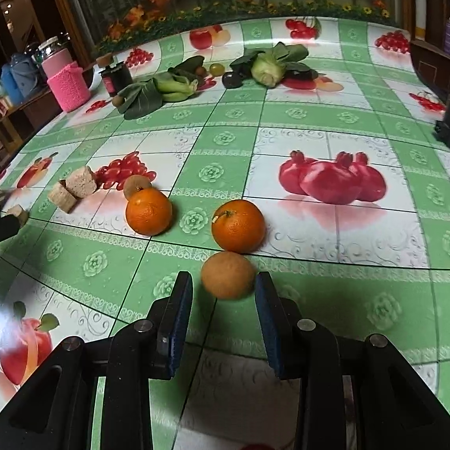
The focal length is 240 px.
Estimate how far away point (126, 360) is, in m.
0.060
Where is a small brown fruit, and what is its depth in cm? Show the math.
Position in the image: (136, 185)
Edges: (122, 191), (148, 178)
Span in pixels = sqrt((148 - 122)**2 + (191 - 178)**2) = 29 px
Actual span ~ 2.3 cm
Distance = focal length * actual span / span in pixels = 240 * 2.3 / 29 = 19.0 cm
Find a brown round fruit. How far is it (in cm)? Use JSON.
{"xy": [227, 279], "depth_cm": 11.7}
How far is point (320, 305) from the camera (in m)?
0.119
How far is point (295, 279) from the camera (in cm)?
13.2
